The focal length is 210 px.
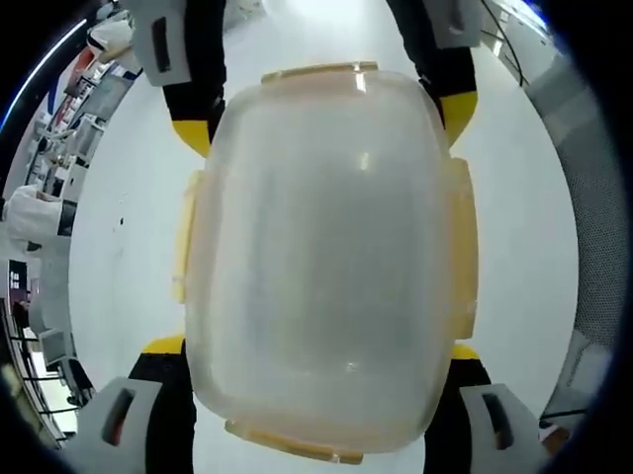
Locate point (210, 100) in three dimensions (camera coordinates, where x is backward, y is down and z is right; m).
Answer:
(-0.065, -0.060, -0.044)

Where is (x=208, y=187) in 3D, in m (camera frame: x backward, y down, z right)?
(-0.081, -0.025, -0.046)

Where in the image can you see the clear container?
(322, 257)

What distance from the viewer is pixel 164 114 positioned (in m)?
0.237

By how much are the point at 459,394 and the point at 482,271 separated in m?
0.097

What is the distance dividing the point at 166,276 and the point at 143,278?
52 millimetres

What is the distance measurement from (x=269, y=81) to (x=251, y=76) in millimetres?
180

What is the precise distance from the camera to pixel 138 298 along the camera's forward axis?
0.598ft

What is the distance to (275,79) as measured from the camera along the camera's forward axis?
3.16 inches

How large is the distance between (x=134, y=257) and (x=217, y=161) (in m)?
0.223

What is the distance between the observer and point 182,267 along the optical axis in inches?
2.92

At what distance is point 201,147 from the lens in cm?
9.1

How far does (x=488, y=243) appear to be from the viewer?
0.366ft

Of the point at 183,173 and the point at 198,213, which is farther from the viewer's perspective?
the point at 183,173

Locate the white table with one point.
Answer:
(118,296)

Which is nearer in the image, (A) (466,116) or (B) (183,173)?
(A) (466,116)

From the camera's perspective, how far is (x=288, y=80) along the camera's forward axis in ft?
0.262

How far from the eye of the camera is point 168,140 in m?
0.211

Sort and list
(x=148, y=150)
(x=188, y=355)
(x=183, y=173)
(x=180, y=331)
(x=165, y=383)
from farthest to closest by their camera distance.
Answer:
(x=148, y=150), (x=183, y=173), (x=180, y=331), (x=188, y=355), (x=165, y=383)
